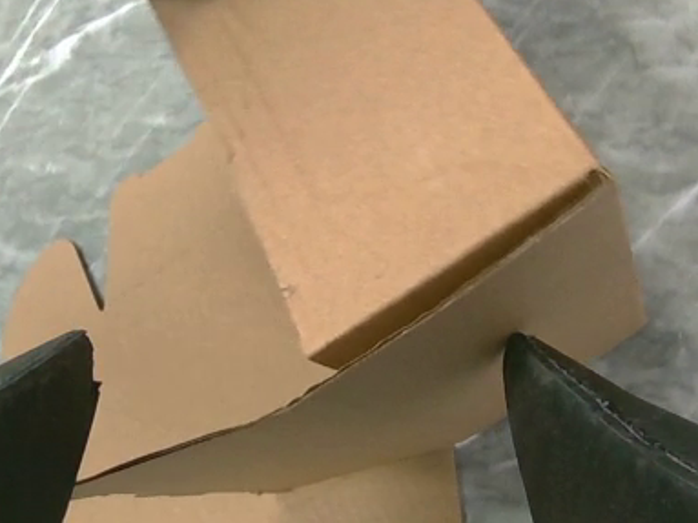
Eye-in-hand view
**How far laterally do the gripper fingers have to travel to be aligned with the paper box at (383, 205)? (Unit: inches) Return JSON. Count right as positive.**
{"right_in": 0.6}

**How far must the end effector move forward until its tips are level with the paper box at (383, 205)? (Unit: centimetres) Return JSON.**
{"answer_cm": 0.8}

